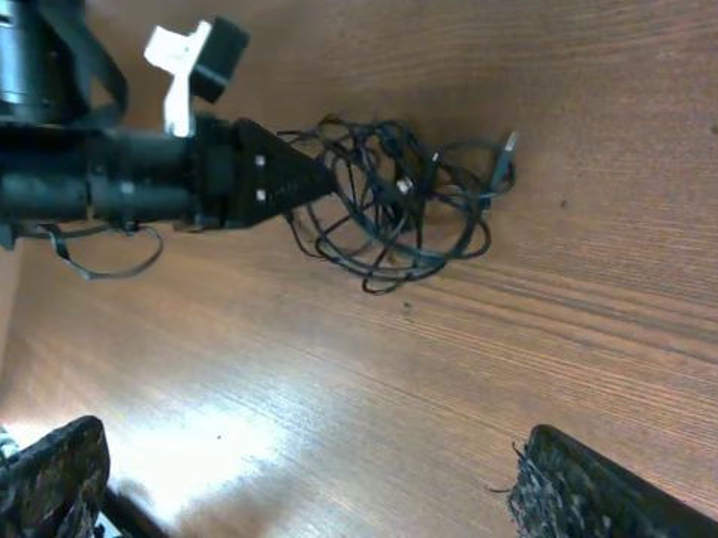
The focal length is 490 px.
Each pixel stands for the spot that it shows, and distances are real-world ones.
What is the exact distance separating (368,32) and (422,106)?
100 millimetres

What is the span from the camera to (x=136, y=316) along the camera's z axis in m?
0.589

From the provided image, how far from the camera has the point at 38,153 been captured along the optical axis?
235 mm

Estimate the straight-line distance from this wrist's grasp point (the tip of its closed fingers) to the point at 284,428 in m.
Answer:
0.352

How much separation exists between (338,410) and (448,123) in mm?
239

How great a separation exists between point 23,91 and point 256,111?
0.303m

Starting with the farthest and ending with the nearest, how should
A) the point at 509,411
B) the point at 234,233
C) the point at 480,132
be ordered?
the point at 234,233 → the point at 480,132 → the point at 509,411

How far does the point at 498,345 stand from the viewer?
1.069 ft

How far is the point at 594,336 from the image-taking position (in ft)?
0.964

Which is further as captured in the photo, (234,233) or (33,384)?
(33,384)

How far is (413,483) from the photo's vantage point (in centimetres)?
34.8

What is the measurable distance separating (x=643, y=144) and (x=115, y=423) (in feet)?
2.031

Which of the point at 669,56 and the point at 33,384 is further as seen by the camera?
the point at 33,384

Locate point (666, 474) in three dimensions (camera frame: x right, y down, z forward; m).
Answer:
(0.161, 0.108, 0.266)

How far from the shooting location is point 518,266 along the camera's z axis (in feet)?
1.063

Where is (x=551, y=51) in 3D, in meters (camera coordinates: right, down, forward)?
(0.126, -0.144, 0.329)

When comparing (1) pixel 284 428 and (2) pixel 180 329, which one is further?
(2) pixel 180 329

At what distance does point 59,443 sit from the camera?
75 mm

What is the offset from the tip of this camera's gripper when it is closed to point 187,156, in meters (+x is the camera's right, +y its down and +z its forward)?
(-0.091, -0.100, 0.179)

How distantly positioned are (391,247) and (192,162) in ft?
0.555

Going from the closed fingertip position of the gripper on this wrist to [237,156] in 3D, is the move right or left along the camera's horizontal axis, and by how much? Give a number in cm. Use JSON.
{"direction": "left", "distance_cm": 6.4}

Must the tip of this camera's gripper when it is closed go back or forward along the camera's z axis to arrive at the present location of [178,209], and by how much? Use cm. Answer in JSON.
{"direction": "forward", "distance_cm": 18.4}

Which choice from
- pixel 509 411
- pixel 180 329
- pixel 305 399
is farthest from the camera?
pixel 180 329

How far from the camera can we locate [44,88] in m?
0.217

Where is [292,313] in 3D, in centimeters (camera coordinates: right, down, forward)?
(-6.1, 4.0, 43.6)

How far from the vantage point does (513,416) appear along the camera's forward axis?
31.5 cm

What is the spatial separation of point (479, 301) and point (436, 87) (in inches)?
6.61
